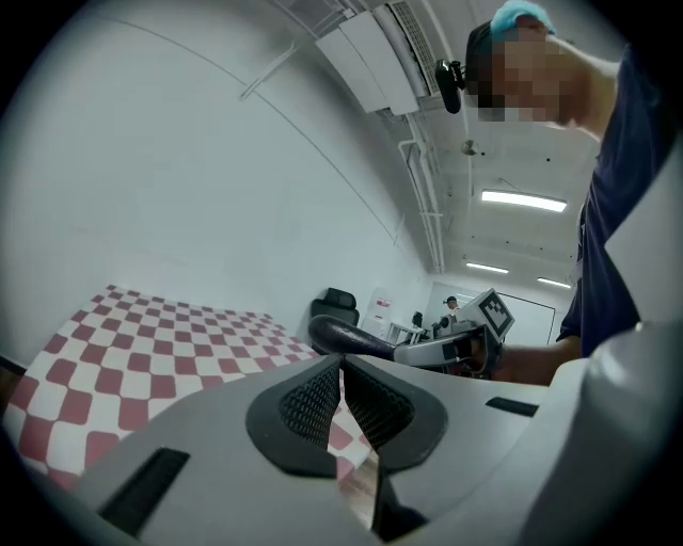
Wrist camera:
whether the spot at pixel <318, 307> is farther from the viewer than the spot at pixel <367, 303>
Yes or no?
no

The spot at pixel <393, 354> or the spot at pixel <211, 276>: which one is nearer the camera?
the spot at pixel <393, 354>

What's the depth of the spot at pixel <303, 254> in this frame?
1.27 m

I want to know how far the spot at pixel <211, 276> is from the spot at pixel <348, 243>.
1.25 m

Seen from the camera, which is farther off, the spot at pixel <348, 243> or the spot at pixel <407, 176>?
the spot at pixel <407, 176>

